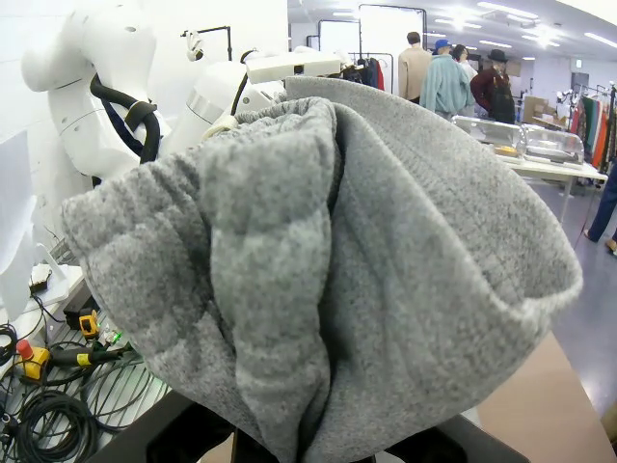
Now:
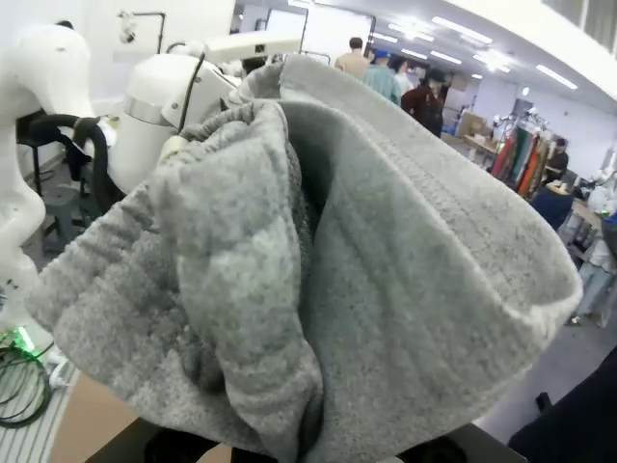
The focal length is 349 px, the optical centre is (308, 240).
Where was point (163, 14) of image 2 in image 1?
[227, 28]
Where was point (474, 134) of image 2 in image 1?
[541, 115]
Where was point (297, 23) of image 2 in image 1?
[351, 29]
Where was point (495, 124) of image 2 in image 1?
[559, 101]
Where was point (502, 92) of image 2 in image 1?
[557, 68]
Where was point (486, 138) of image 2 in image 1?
[553, 116]
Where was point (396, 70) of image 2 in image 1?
[458, 59]
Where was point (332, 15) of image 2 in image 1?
[383, 16]
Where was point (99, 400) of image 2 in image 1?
hidden
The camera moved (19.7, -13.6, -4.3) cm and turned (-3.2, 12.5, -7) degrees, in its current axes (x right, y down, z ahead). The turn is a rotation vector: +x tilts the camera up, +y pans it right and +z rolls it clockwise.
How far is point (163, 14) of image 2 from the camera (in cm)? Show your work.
Same point in image 1: (227, 28)
Lens distortion: too large to triangulate
Depth by eye ≈ 191.2 cm
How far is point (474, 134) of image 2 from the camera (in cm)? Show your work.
Same point in image 1: (541, 115)
Lens distortion: too large to triangulate
Depth by eye ≈ 524.0 cm
